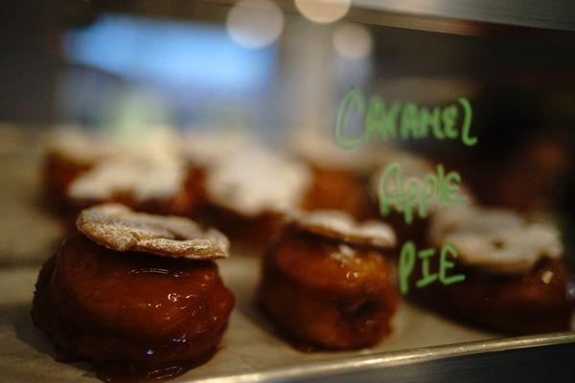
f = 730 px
**Need depth of the caramel glazed donut at (135, 294) from the camera. Tell me briefly.**
Around 32.0 centimeters.

**Are the camera and point (373, 243) separated by more than 61 centimeters?**
No

**Next, the distance between the caramel glazed donut at (135, 294) and point (512, 295). Tell me briefly.**
19.8 centimeters or so.

